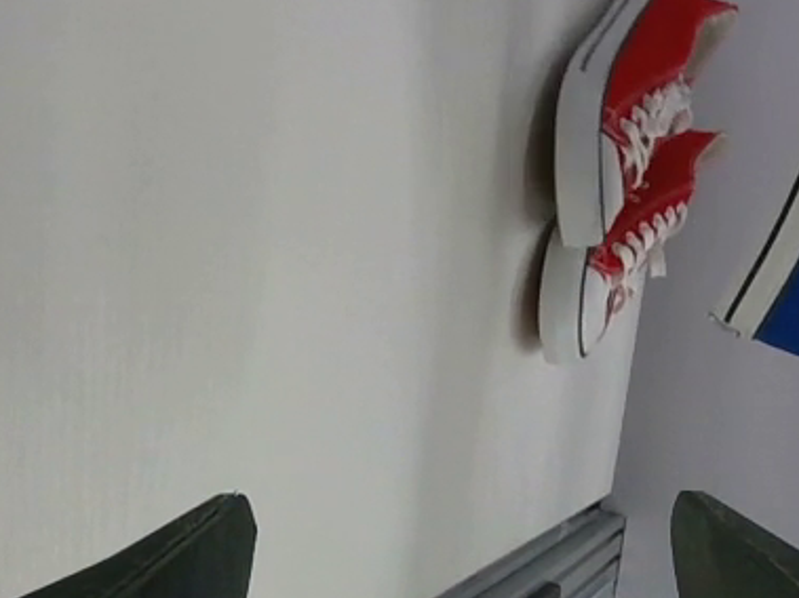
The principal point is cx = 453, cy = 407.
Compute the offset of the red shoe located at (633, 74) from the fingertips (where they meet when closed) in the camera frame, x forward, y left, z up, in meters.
(0.361, -0.111, 0.226)
